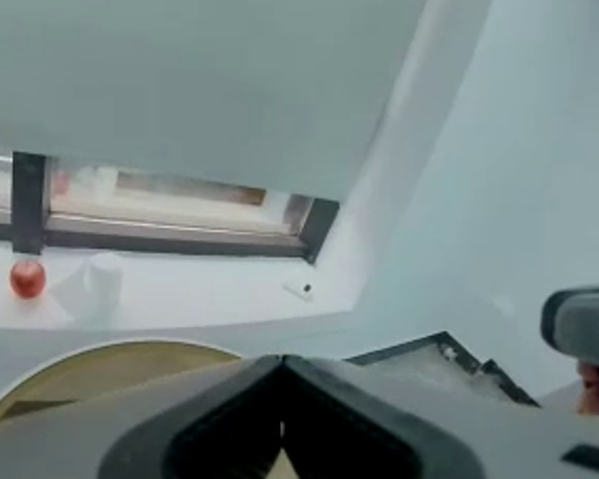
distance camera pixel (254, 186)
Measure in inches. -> 32.7
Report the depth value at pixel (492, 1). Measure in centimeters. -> 65.1
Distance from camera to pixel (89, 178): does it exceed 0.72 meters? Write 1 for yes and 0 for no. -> 1
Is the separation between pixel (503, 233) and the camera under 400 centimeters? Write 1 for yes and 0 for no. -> 1
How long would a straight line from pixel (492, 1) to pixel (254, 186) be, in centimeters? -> 83.6
